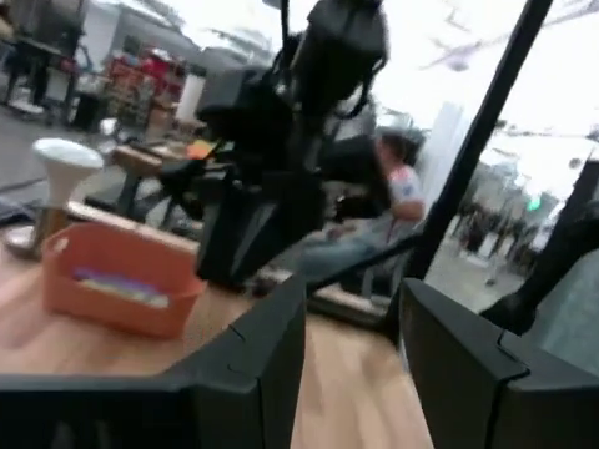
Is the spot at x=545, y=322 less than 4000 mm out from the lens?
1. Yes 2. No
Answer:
1
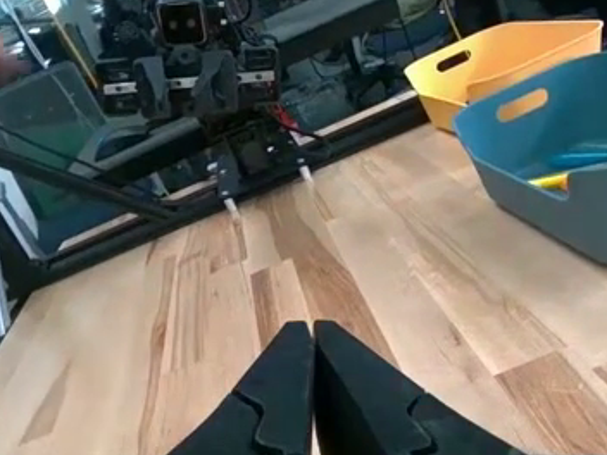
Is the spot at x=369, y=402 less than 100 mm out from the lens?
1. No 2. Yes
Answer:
2
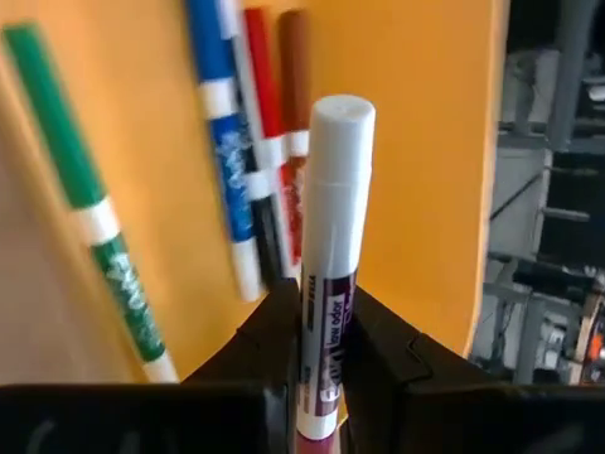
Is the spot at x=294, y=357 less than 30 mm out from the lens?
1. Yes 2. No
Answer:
2
